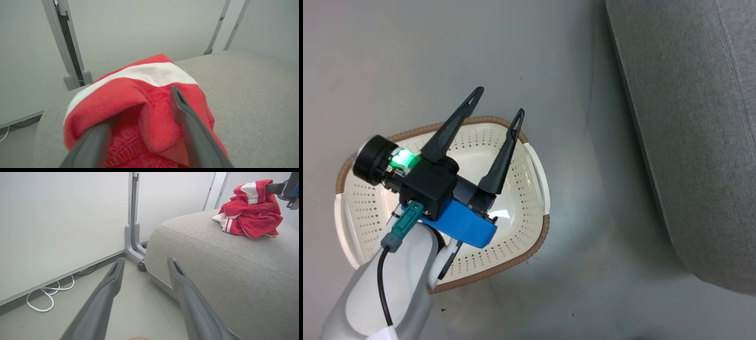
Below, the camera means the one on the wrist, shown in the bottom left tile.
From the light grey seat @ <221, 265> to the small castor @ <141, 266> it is 0.46 m.
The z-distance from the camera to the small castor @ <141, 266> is 0.69 m.
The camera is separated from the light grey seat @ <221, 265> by 0.31 m.
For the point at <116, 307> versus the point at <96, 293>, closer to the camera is the point at <96, 293>.
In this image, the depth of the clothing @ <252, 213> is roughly 0.32 m.
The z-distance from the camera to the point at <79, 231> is 0.49 m.
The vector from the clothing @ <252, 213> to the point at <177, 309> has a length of 0.46 m.
